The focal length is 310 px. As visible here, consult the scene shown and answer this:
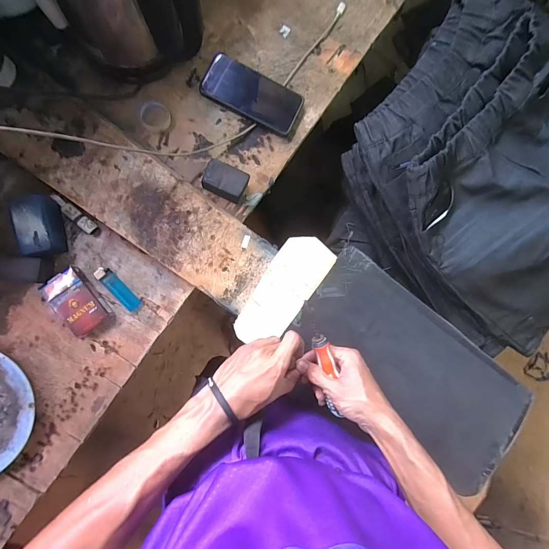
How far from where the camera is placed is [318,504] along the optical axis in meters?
0.254

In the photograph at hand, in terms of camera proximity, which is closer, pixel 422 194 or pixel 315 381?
pixel 315 381

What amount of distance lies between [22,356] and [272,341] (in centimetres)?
37.9

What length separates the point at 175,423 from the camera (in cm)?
34.5

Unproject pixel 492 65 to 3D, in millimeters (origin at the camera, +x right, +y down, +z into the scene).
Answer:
(351, -337, 493)

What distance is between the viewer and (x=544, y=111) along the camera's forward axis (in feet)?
1.766

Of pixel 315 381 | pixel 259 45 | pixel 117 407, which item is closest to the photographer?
pixel 315 381

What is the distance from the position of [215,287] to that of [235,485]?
269mm

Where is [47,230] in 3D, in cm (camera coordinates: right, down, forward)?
(-31.7, -6.1, 42.5)

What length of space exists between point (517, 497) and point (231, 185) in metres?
1.958

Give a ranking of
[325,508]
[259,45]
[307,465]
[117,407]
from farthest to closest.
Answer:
[117,407] > [259,45] > [307,465] > [325,508]

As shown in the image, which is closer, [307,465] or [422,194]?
[307,465]

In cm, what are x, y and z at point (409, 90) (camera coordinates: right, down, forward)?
(22.4, -30.4, 50.6)

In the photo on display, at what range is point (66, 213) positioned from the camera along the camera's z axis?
46.1 cm

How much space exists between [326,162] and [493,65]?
0.463 m

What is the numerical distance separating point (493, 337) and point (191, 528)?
2.257ft

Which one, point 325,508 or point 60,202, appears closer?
point 325,508

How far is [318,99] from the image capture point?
20.83 inches

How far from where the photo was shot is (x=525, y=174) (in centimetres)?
51.7

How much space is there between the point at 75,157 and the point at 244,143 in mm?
257

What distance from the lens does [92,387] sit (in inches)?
18.59

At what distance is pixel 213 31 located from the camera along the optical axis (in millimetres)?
506

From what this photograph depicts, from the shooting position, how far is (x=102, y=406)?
0.472 meters
